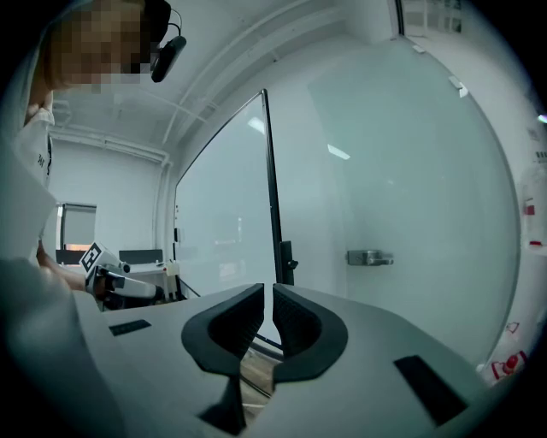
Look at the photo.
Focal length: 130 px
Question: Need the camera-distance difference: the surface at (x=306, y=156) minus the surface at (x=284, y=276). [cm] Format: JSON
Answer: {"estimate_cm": 47.6}

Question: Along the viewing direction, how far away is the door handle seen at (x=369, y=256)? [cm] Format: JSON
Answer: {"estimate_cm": 51.6}

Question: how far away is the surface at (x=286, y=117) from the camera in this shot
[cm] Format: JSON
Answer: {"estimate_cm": 85.8}

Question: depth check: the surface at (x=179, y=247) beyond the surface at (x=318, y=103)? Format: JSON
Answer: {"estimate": true}

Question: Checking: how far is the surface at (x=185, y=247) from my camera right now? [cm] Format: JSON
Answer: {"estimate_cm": 75.8}

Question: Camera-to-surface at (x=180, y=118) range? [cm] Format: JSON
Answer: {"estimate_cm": 159.3}

